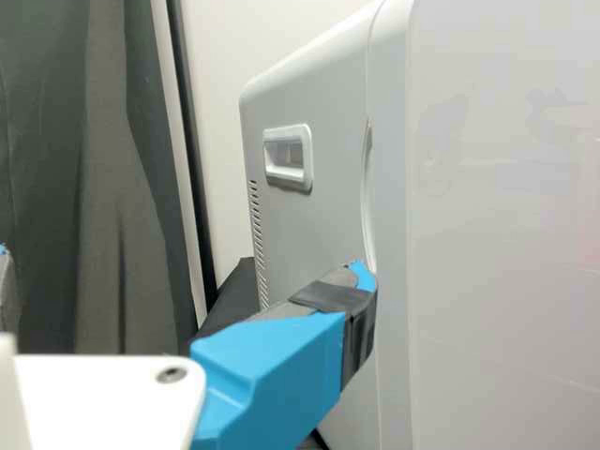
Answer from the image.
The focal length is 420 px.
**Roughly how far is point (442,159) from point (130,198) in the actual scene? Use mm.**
808 mm

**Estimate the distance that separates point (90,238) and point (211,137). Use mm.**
397 mm

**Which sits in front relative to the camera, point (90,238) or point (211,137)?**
point (90,238)

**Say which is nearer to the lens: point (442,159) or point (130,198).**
point (442,159)

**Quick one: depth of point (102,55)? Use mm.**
868 mm

